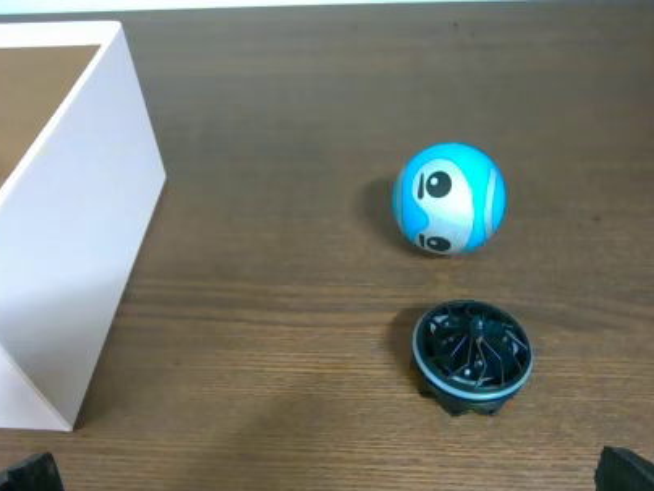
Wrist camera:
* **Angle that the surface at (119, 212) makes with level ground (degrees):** 90 degrees
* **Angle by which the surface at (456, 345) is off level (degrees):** 8 degrees
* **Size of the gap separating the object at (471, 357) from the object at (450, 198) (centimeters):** 3.9cm
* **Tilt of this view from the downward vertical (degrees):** 46 degrees
